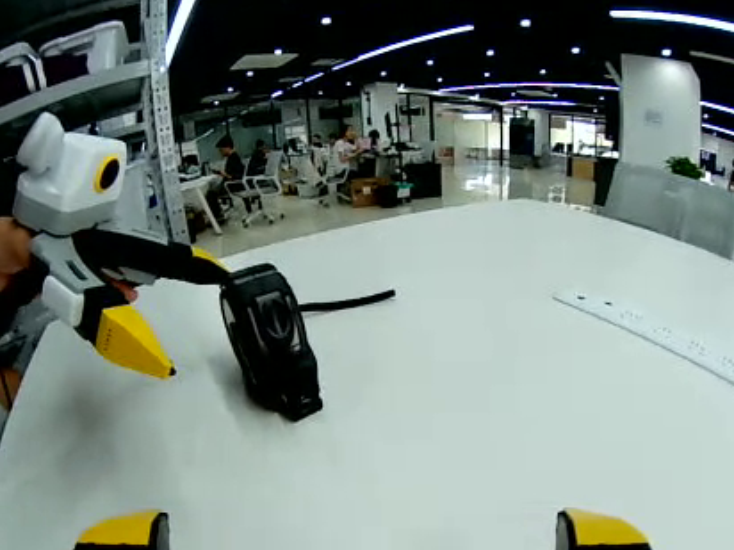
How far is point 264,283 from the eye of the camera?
24.6cm

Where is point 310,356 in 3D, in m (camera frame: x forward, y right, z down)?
(0.246, -0.038, 0.054)

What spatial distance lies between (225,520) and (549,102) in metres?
6.962

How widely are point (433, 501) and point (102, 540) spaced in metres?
0.156

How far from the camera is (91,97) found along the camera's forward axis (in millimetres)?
779

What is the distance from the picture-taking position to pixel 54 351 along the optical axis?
349mm

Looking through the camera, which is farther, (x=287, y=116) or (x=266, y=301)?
(x=287, y=116)

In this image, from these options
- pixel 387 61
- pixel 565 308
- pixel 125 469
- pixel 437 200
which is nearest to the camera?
pixel 125 469

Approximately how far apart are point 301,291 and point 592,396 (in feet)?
1.078

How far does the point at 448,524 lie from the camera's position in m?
0.152

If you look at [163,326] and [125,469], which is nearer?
[125,469]

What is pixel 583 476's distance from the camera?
0.546 ft

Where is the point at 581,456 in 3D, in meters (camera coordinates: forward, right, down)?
(0.180, 0.130, 0.103)

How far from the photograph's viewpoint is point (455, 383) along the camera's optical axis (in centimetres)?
26.0

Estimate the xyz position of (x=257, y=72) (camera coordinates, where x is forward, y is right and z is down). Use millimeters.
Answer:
(5417, -1755, -3425)

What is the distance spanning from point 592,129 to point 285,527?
646.6cm

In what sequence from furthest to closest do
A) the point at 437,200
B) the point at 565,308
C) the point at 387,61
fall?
the point at 387,61
the point at 437,200
the point at 565,308

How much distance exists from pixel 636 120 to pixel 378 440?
5623mm

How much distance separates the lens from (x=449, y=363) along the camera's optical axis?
11.13 inches

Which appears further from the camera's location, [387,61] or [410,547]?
[387,61]

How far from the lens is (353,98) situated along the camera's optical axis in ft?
19.781

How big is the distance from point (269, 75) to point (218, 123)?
1.169 m

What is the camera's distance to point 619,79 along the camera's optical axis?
156.99 inches
